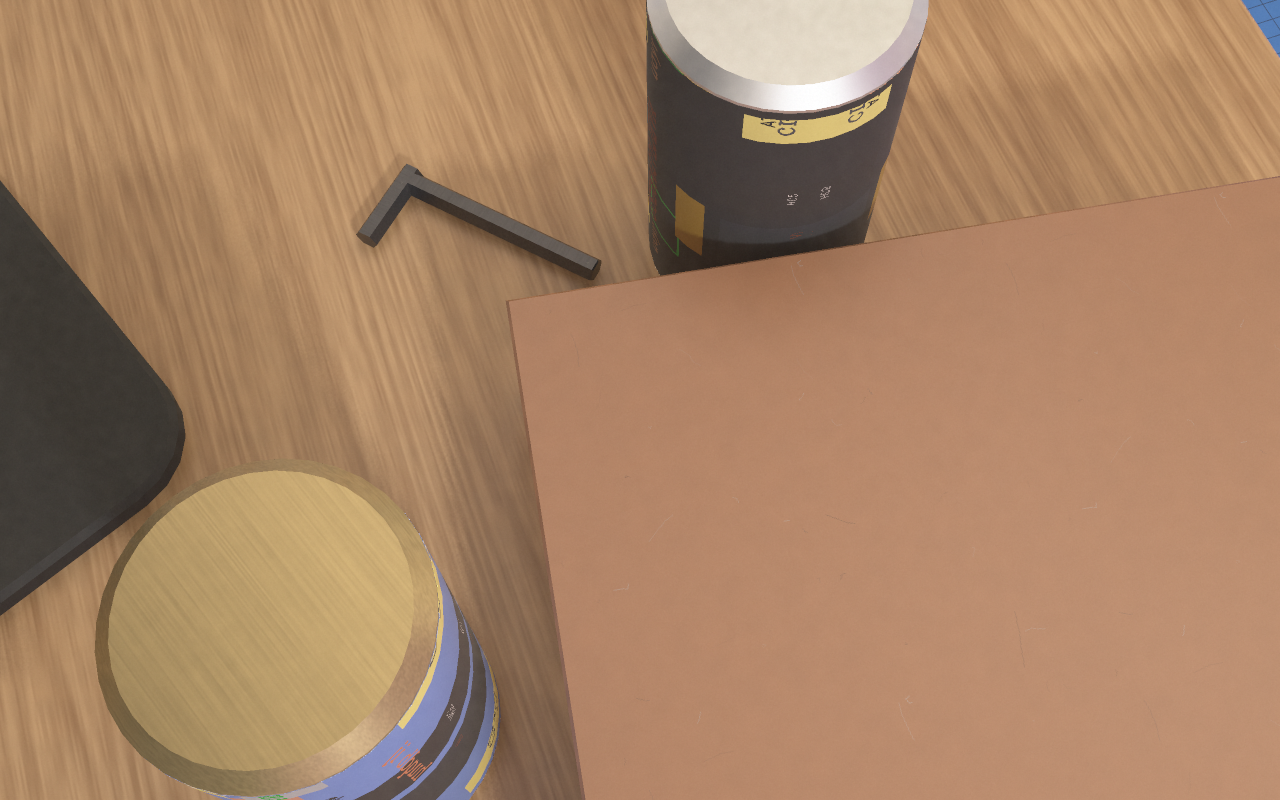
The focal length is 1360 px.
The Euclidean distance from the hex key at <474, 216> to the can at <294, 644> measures 20 cm.
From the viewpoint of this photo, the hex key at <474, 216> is 43 cm away.
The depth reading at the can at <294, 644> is 26 cm.
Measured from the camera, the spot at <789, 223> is 35 cm away.
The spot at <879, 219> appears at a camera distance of 43 cm.
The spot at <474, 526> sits 39 cm from the camera.
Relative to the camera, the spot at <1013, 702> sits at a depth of 31 cm.
